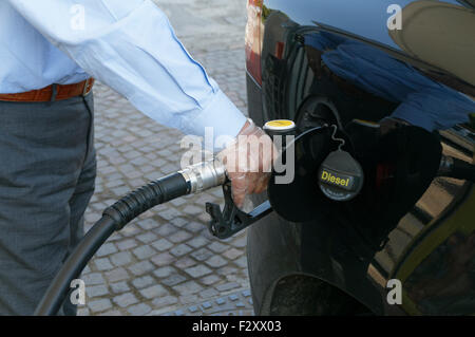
the paving stone at 154,292 major axis length (m) ... 0.09
farther from viewpoint the yellow diesel label at 280,124 vs the paving stone at 154,292 ... paving stone
viewer distance to the shirt cuff at 219,122 (m) ... 1.77
the yellow diesel label at 280,124 estimated length (m) ... 0.06
width of the fuel cap at 341,176 in scene (m) ... 0.08
estimated width of the shirt cuff at 219,122 (m) ... 0.08
